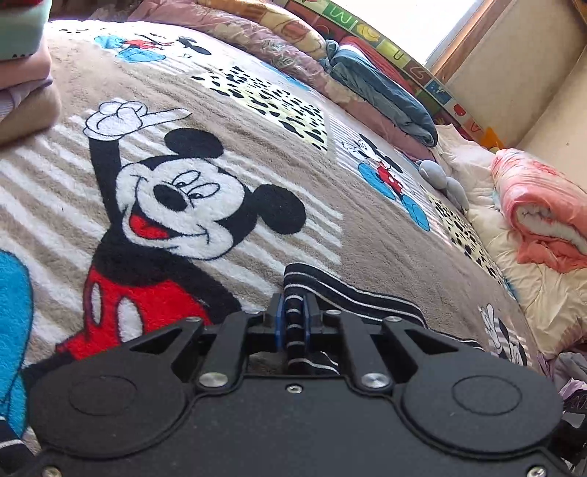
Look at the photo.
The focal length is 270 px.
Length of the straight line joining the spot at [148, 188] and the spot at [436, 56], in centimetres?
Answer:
Close to 173.4cm.
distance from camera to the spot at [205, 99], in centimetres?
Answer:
Around 33.6cm.
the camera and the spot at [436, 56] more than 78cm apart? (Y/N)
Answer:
Y
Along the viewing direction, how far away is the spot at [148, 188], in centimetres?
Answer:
17.9cm from the camera.
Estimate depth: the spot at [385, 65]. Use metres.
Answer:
Its depth is about 1.101m.
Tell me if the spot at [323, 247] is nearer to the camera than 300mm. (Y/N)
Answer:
Y
